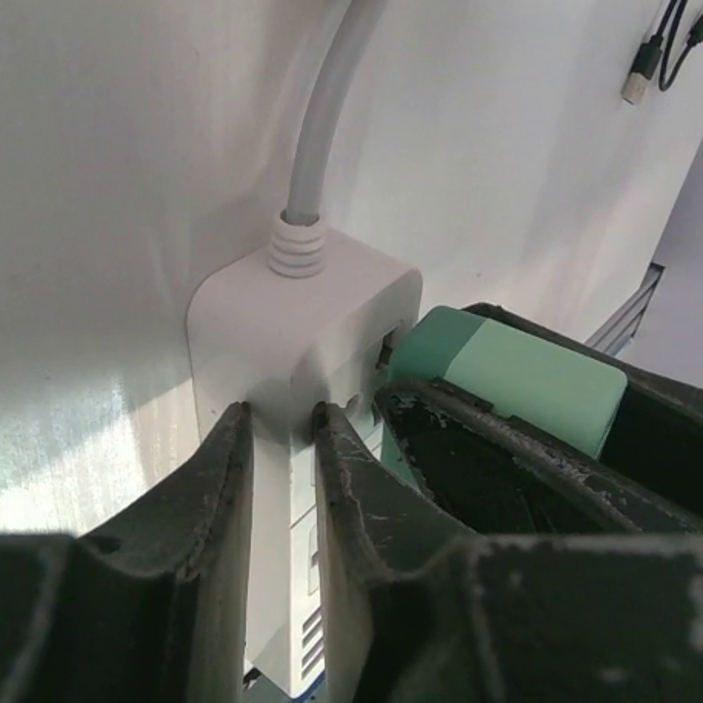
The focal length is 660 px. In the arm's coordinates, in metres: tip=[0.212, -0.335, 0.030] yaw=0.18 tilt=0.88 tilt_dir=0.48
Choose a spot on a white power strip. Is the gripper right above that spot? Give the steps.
White power strip: at (297, 326)
Spot straight below the gripper: (212, 371)
Gap right in the picture ≈ 0.002 m
Gap up in the picture ≈ 0.026 m
Picture right, in the arm's axes = (cos(yaw), sin(yaw)) = (cos(0.18), sin(0.18)) = (0.984, 0.179)
Picture up, in the arm's axes = (-sin(yaw), cos(yaw)) = (-0.179, 0.984)
Move = gap right × picture right + gap up × picture up = 0.002 × (0.984, 0.179) + 0.026 × (-0.179, 0.984) = (-0.003, 0.026) m
Target = tip + move = (0.212, -0.335) + (-0.003, 0.026) = (0.209, -0.309) m
Distance to move = √((-0.003)² + 0.026²) = 0.026 m
Lined up (within 0.02 m)? 0.026 ≥ 0.02, so no
